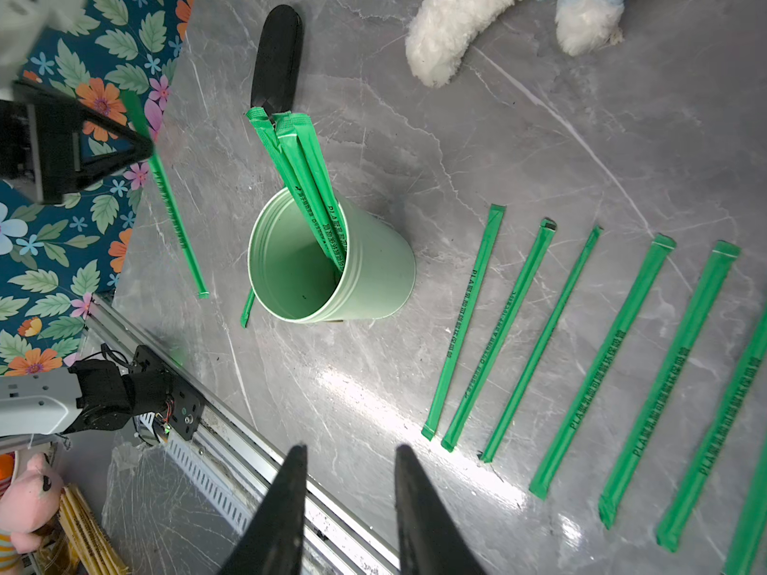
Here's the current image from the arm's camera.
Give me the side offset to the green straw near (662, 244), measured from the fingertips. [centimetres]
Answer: 26.4 centimetres right
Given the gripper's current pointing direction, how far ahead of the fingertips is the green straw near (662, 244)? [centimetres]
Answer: roughly 19.0 centimetres
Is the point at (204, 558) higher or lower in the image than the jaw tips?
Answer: lower
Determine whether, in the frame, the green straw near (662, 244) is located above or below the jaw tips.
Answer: above
